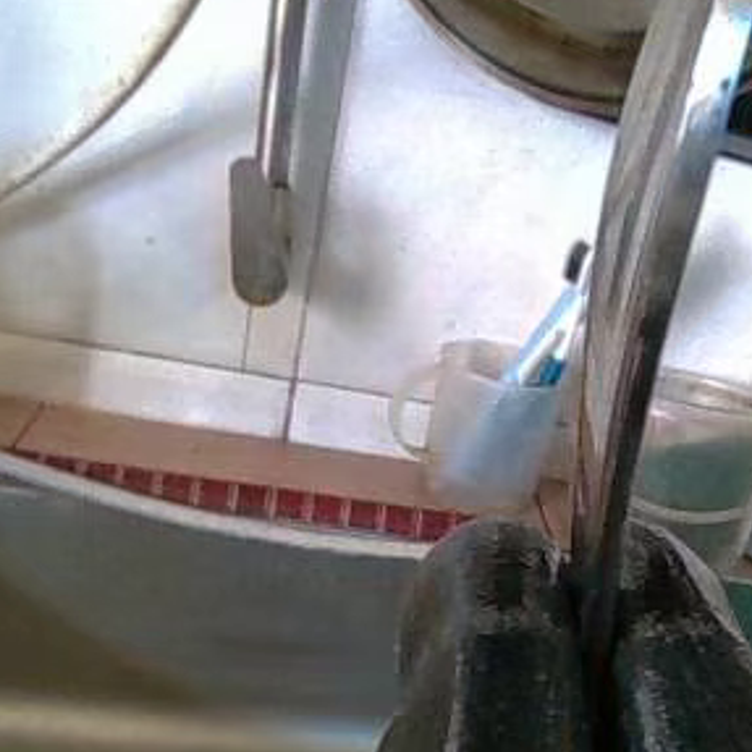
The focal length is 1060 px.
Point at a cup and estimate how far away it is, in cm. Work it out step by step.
Position in the image: (491, 433)
Edge pixels: (444, 504), (497, 345)
Size in the image = sqrt((497 - 444)^2 + (504 - 345)^2) = 168 px
Real size: about 9.2 cm
Distance from the camera = focal length * real size / size in the image = 1060 * 9.2 / 168 = 58.0 cm
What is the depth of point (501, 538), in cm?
9.2
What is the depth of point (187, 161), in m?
0.54
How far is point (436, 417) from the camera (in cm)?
57.6
